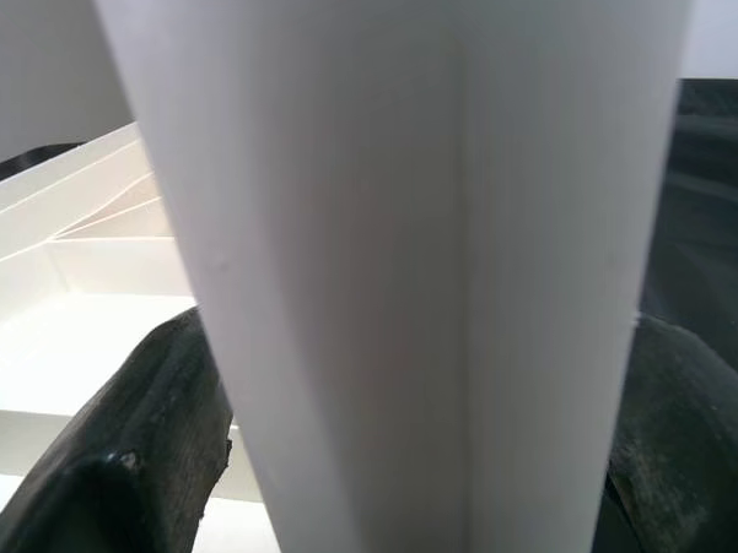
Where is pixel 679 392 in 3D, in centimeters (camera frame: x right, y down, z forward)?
(4.0, 1.5, 6.4)

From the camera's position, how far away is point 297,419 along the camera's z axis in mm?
65

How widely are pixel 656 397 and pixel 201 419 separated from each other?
0.205ft

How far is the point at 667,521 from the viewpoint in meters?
0.067

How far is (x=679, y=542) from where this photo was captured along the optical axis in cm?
6.5

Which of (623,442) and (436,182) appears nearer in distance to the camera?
(436,182)

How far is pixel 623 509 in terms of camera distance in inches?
2.96

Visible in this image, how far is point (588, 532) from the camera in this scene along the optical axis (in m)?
0.079

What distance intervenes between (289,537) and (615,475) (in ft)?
0.165

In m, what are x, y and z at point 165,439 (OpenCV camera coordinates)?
(-0.026, 0.021, 0.063)

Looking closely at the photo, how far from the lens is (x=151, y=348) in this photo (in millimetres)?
71

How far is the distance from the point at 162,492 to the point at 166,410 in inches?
0.40

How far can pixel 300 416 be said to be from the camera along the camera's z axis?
6.5 cm

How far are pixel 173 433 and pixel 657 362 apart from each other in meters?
0.065

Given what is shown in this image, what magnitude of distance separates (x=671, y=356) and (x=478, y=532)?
3.5 cm

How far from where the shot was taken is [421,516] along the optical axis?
0.062 meters

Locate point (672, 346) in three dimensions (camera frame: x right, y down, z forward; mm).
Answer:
(42, 10, 70)

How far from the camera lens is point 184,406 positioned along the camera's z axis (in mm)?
66

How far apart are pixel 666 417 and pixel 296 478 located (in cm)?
5.1
